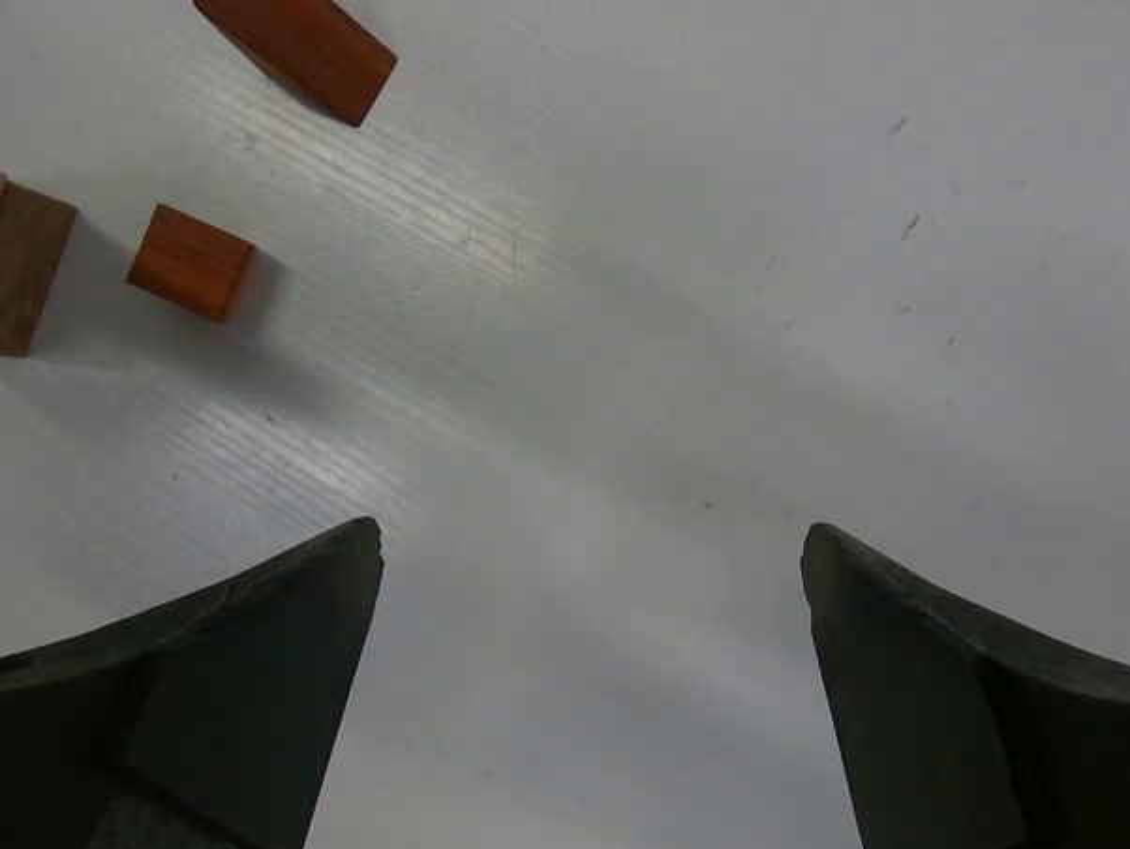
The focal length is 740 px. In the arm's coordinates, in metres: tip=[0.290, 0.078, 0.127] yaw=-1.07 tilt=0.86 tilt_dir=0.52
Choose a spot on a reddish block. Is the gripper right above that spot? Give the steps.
Reddish block: pixel (297, 51)
Where the gripper would land: (612, 492)
Gap right in the image ≈ -0.105 m
Gap up in the image ≈ 0.148 m
Image right, in the arm's axes = (cos(yaw), sin(yaw)) = (cos(-1.07), sin(-1.07)) = (0.480, -0.877)
Image up, in the arm's axes = (-sin(yaw), cos(yaw)) = (0.877, 0.480)
Move = gap right × image right + gap up × image up = -0.105 × (0.480, -0.877) + 0.148 × (0.877, 0.480) = (0.079, 0.163) m
New position = tip + move = (0.290, 0.078) + (0.079, 0.163) = (0.369, 0.241) m
Distance to move = √(0.079² + 0.163²) = 0.181 m
Lined up (within 0.02 m)? 0.181 ≥ 0.02, so no
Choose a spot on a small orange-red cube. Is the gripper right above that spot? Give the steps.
Small orange-red cube: pixel (190, 262)
Where the gripper would land: (612, 492)
Gap right in the image ≈ -0.143 m
Gap up in the image ≈ 0.080 m
Image right, in the arm's axes = (cos(yaw), sin(yaw)) = (cos(-1.07), sin(-1.07)) = (0.480, -0.877)
Image up, in the arm's axes = (-sin(yaw), cos(yaw)) = (0.877, 0.480)
Move = gap right × image right + gap up × image up = -0.143 × (0.480, -0.877) + 0.080 × (0.877, 0.480) = (0.002, 0.164) m
New position = tip + move = (0.290, 0.078) + (0.002, 0.164) = (0.292, 0.242) m
Distance to move = √(0.002² + 0.164²) = 0.164 m
Lined up (within 0.02 m)? 0.164 ≥ 0.02, so no
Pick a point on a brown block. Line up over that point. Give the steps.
Brown block: pixel (29, 263)
Where the gripper would land: (612, 492)
Gap right in the image ≈ -0.204 m
Gap up in the image ≈ 0.081 m
Image right, in the arm's axes = (cos(yaw), sin(yaw)) = (cos(-1.07), sin(-1.07)) = (0.480, -0.877)
Image up, in the arm's axes = (-sin(yaw), cos(yaw)) = (0.877, 0.480)
Move = gap right × image right + gap up × image up = -0.204 × (0.480, -0.877) + 0.081 × (0.877, 0.480) = (-0.027, 0.218) m
New position = tip + move = (0.290, 0.078) + (-0.027, 0.218) = (0.263, 0.296) m
Distance to move = √((-0.027)² + 0.218²) = 0.220 m
Lined up to begin with (within 0.02 m)? 0.220 ≥ 0.02, so no
